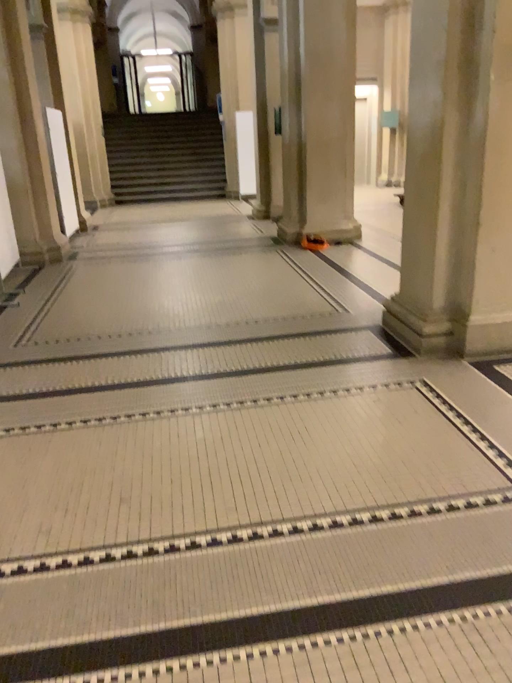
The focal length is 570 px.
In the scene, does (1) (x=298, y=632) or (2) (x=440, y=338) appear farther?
(2) (x=440, y=338)

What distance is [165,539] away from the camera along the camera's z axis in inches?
86.5

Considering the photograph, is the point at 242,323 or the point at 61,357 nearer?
the point at 61,357

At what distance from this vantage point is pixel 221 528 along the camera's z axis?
7.37 feet

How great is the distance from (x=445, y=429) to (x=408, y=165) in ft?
5.95

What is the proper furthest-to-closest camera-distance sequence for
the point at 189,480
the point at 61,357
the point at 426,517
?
the point at 61,357 → the point at 189,480 → the point at 426,517

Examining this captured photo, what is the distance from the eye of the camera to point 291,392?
3.41 m

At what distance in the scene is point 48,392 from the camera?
3.59m

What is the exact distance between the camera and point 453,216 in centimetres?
356

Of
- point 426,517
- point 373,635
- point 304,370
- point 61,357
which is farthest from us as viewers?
point 61,357

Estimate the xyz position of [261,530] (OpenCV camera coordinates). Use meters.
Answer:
(0.03, 0.76, 2.21)

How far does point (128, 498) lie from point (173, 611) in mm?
697

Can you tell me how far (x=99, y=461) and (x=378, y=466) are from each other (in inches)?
52.6

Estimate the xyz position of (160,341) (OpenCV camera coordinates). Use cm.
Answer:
(-74, 6, 441)

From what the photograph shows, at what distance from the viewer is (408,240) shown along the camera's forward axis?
391 cm

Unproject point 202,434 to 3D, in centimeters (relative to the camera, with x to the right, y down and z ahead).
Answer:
(-27, 53, 297)

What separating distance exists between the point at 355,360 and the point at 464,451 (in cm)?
126

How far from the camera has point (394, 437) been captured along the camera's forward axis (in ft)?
9.30

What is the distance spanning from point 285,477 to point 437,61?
255cm

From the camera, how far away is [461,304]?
3.69m

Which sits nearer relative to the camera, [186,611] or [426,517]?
[186,611]

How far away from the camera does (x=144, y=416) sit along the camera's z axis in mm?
3213

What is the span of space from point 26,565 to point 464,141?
3.17 meters
